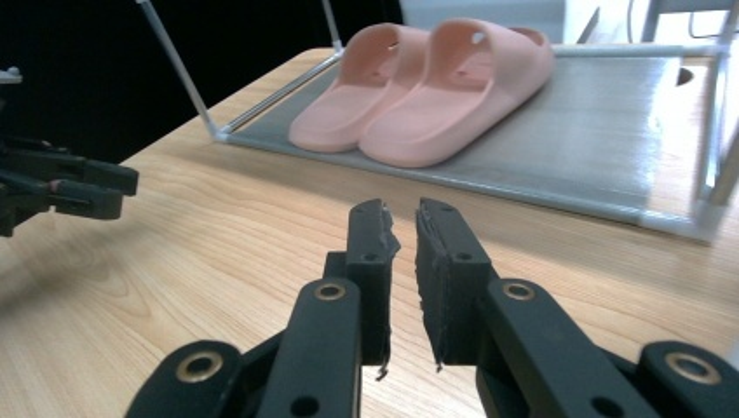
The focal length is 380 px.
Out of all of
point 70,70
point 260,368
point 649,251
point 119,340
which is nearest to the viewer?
point 260,368

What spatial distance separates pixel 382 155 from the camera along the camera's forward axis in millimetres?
319

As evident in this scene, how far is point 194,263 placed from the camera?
0.306 metres

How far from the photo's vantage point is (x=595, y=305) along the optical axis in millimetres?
201

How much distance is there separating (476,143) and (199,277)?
0.837 feet

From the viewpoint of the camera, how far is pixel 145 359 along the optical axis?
0.244 meters

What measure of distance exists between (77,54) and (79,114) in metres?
0.145

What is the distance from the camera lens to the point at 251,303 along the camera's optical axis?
0.852ft

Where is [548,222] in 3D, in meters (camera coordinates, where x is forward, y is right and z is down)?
(0.252, 0.120, 0.009)

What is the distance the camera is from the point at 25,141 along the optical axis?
0.303 metres

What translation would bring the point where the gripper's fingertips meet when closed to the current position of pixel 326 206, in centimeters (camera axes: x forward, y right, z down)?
(21.1, -4.4, -0.8)

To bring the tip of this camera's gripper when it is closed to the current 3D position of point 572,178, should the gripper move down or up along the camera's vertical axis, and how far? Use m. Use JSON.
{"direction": "up", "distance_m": 0.028}

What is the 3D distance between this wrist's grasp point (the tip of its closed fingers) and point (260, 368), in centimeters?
6.0

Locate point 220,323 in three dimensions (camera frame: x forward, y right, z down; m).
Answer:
(0.253, -0.099, 0.077)

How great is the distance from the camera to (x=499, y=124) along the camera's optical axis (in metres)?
0.349

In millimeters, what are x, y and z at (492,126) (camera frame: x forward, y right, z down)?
(349, 114, -75)

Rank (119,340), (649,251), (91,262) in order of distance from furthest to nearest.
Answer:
(91,262) > (119,340) > (649,251)

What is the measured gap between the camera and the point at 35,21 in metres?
0.868

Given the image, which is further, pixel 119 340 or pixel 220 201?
pixel 220 201

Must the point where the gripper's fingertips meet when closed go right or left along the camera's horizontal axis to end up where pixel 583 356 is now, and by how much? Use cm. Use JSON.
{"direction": "right", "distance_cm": 2.3}

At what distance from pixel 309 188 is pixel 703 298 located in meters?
0.281

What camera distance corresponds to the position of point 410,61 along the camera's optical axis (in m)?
0.391

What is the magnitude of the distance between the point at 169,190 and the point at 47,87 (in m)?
0.799

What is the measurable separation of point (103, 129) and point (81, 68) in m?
0.156

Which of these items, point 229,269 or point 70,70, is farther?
point 70,70

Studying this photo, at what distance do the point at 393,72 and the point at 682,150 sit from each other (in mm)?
257

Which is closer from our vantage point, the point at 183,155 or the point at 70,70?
the point at 183,155
